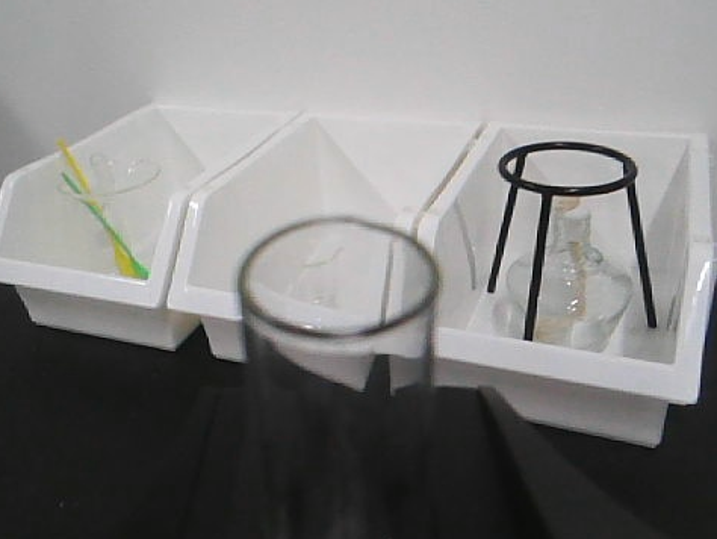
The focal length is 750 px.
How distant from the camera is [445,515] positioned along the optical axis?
0.280ft

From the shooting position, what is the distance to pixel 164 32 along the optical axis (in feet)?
2.155

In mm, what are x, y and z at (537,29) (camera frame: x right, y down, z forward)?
(131, -176, 547)

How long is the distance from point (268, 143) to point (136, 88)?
19.2 cm

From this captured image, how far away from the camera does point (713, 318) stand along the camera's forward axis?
53.6 cm

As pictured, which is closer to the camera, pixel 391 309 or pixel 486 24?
pixel 391 309

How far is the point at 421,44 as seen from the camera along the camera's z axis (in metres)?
0.582

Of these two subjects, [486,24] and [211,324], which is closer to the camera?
[211,324]

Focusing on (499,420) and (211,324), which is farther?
(211,324)

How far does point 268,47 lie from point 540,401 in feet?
1.228

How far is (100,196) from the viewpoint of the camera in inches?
22.89

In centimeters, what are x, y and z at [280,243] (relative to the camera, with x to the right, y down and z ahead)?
(-1.2, -0.4, 11.9)

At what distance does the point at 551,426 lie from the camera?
1.459 ft

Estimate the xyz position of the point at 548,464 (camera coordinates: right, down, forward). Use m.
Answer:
(0.022, 0.023, 0.090)

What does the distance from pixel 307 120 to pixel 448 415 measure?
0.546 metres

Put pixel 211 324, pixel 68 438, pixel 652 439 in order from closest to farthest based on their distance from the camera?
1. pixel 652 439
2. pixel 68 438
3. pixel 211 324

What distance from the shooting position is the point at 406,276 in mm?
116

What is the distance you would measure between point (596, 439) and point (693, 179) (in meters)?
0.175

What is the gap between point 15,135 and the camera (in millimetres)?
777

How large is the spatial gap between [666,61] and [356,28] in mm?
232

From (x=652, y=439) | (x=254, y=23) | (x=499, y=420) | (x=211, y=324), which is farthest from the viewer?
(x=254, y=23)

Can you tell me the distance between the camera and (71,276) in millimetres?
508
